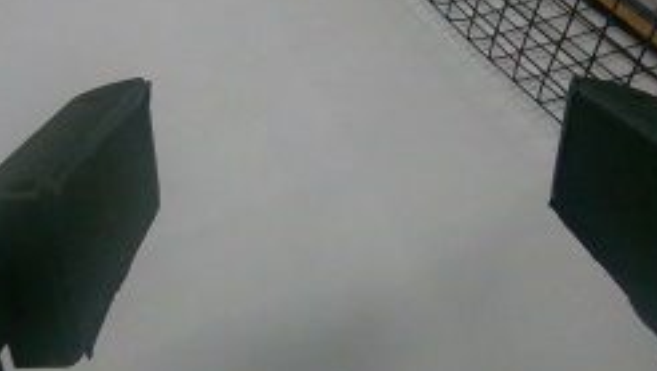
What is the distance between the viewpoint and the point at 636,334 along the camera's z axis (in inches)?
6.19

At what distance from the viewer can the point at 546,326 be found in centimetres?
16.0

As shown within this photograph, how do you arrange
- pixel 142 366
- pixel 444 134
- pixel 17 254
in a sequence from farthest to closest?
pixel 444 134 > pixel 142 366 > pixel 17 254

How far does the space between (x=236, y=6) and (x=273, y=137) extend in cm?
8.3

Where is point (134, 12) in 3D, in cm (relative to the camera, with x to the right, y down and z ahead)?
(-8.7, -7.8, 25.3)

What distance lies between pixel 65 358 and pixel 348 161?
13.0 cm

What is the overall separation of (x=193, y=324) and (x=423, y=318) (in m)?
0.063

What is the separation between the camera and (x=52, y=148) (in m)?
0.077

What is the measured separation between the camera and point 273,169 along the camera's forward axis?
0.641 ft

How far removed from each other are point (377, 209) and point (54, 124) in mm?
116

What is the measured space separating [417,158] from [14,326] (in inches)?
5.64

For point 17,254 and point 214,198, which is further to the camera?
point 214,198

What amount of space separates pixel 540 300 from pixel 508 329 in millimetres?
13

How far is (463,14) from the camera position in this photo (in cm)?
24.7

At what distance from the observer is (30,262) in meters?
0.071

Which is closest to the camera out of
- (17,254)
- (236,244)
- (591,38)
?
(17,254)

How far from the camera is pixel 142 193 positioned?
96 millimetres

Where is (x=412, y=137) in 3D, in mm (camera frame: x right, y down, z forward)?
(29, -17, 203)

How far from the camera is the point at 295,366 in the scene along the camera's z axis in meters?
0.155

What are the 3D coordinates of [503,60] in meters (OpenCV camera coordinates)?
(0.069, -0.050, 0.227)

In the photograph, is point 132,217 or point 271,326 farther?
point 271,326

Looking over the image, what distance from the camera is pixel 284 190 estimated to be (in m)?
0.190

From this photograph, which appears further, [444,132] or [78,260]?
[444,132]
